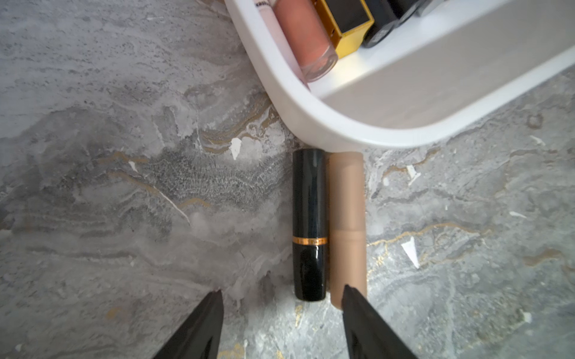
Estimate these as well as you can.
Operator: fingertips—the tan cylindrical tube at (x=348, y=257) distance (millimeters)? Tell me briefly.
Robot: My estimate: 40 millimeters.
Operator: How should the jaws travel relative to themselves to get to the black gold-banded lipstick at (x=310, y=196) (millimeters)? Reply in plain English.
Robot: To get to the black gold-banded lipstick at (x=310, y=196): 15 millimeters right, 32 millimeters up and 33 millimeters forward.
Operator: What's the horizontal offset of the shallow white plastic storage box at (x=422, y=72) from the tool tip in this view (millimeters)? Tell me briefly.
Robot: Just about 94 millimeters right.
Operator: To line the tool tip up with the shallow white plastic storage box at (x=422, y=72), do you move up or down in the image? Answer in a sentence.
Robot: Go up to aim at the shallow white plastic storage box at (x=422, y=72).
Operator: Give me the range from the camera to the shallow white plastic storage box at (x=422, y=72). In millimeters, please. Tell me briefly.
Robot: 135 millimeters.
